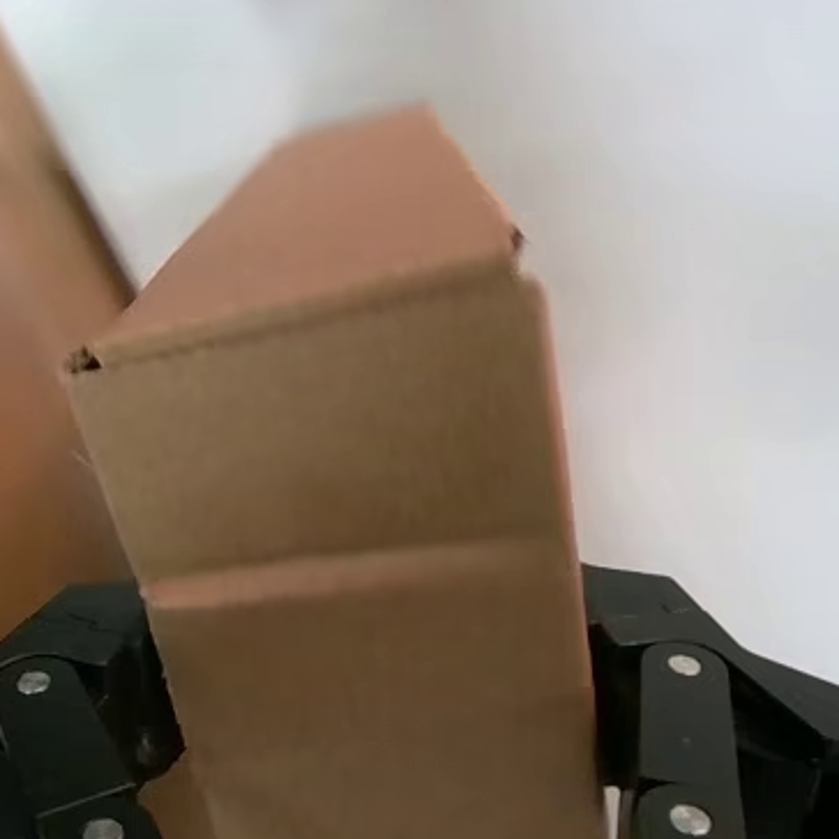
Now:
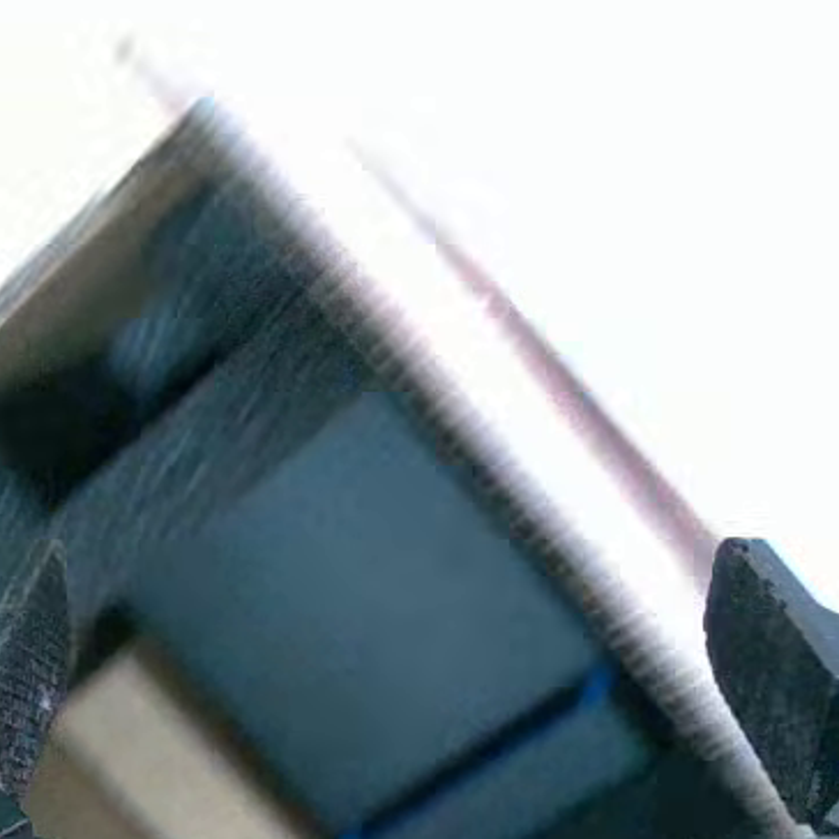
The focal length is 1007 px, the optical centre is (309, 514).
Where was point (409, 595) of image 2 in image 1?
hidden
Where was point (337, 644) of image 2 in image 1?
out of view
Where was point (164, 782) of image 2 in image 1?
out of view
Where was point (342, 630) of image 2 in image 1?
out of view
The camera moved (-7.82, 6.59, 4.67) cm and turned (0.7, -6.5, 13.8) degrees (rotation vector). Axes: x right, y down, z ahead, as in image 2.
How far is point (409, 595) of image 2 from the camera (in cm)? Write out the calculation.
Same point in image 1: hidden, so can't triangulate
Estimated depth ≈ 36.2 cm
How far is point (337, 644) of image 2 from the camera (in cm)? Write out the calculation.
Same point in image 1: out of view, so can't triangulate
Estimated depth ≈ 37.0 cm
